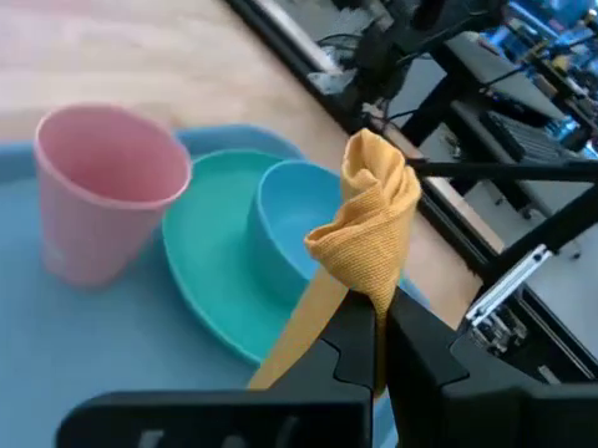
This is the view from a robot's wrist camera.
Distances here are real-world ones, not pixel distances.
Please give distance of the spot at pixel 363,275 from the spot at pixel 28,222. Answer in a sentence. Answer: From the spot at pixel 363,275 to the spot at pixel 28,222 it is 0.31 m.
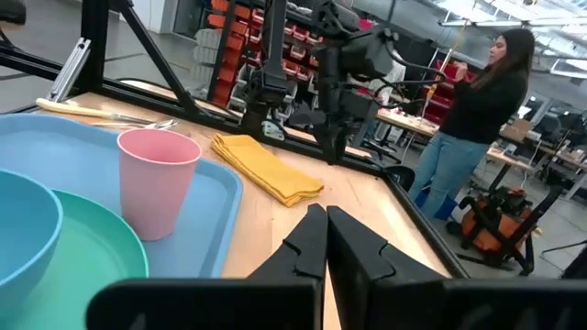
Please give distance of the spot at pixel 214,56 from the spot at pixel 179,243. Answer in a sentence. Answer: From the spot at pixel 214,56 to the spot at pixel 179,243 it is 2.41 m.
